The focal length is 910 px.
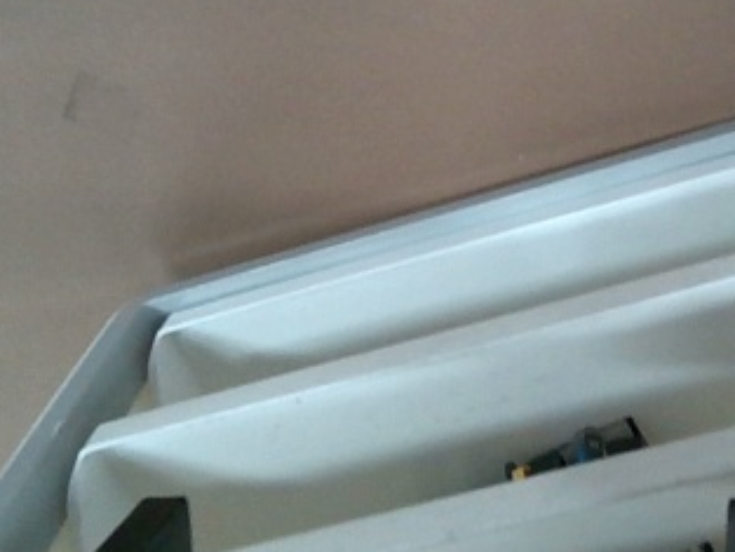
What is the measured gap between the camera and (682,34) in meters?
0.289

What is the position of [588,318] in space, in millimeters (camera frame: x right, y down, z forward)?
(61, 12, 248)

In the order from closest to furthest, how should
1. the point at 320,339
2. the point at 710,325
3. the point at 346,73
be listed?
the point at 710,325
the point at 346,73
the point at 320,339

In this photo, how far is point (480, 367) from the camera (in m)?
0.260

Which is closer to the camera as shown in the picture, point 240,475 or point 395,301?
point 240,475

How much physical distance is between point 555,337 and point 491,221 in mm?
74

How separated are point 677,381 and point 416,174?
124mm

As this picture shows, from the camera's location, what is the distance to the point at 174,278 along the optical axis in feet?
1.214

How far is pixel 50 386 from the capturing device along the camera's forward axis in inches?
16.00

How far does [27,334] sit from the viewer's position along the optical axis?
1.290ft

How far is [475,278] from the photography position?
32.1 cm

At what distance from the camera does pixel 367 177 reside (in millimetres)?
335

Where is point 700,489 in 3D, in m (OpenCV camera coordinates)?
(0.070, 0.045, 0.186)

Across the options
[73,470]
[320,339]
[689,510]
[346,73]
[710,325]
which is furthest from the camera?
[320,339]

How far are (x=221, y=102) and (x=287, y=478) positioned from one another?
131 millimetres

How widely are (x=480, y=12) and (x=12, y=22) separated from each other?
0.159 m

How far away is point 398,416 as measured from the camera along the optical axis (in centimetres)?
27.4

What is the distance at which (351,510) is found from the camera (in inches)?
11.66

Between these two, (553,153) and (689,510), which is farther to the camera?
(553,153)

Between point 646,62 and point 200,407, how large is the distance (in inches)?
7.12

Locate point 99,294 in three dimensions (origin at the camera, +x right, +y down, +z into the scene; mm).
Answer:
(-103, 7, 378)

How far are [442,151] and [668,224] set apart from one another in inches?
3.30

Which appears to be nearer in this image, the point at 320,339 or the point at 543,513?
the point at 543,513
